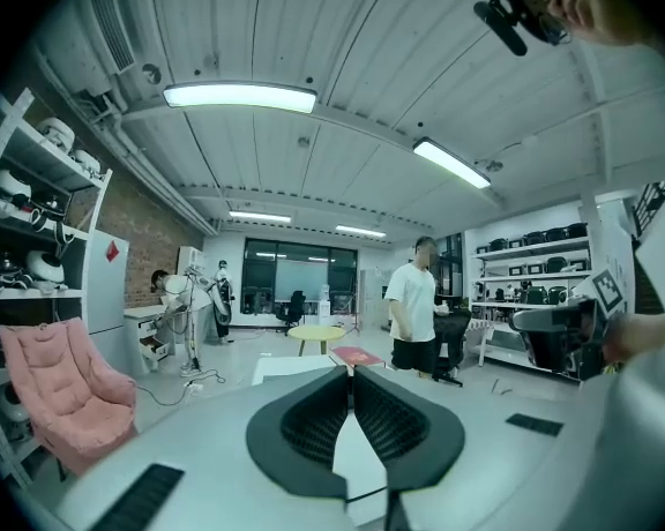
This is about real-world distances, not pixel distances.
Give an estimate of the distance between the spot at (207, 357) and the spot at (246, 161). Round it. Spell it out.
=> three hundred fourteen centimetres
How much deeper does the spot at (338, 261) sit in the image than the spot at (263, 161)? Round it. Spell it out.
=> three hundred eighteen centimetres
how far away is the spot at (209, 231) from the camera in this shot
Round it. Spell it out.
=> four hundred twenty-two centimetres
